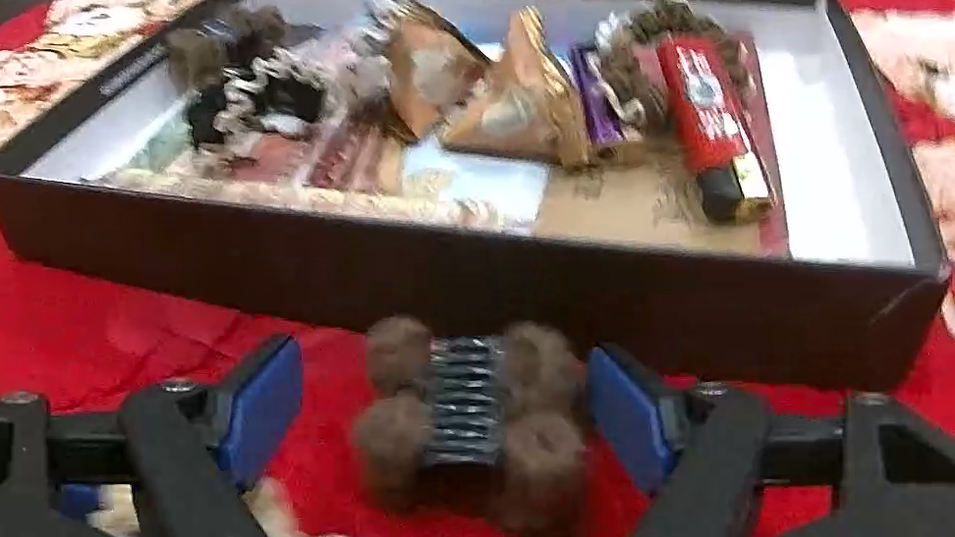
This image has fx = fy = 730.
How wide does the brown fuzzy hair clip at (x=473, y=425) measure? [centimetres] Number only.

4.4

